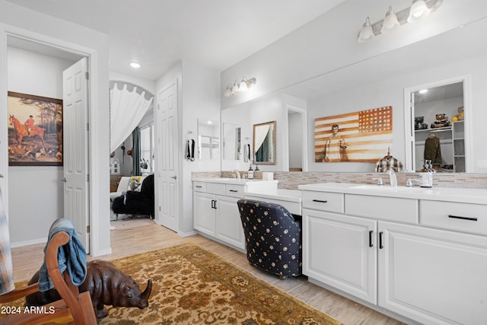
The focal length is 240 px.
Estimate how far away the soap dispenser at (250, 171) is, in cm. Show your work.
Endpoints: (250, 163), (250, 179)
Actual span ≈ 22.8 cm
Apparent span = 179 - 163 = 16 px
Distance from the camera = focal length × actual span / apparent span = 240 × 22.8 / 16 = 342.0 cm
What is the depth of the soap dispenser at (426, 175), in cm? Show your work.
Endpoints: (429, 159), (425, 187)
Actual span ≈ 21.5 cm
Apparent span = √((429 - 425)² + (187 - 159)²) = 28 px
Distance from the camera = focal length × actual span / apparent span = 240 × 21.5 / 28 = 184.3 cm
